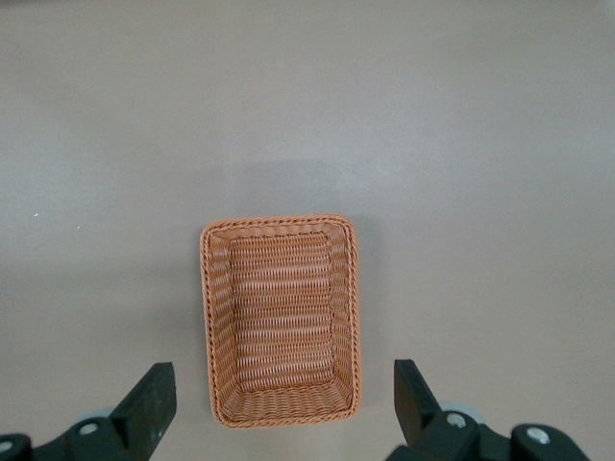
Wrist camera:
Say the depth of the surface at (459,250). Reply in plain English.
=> Roughly 65.5 cm from the viewpoint.
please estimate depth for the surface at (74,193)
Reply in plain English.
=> 62.0 cm.
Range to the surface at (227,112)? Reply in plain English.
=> Around 62.1 cm.
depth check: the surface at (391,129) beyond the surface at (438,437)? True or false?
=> true
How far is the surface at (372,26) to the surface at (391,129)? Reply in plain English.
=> approx 17.3 cm
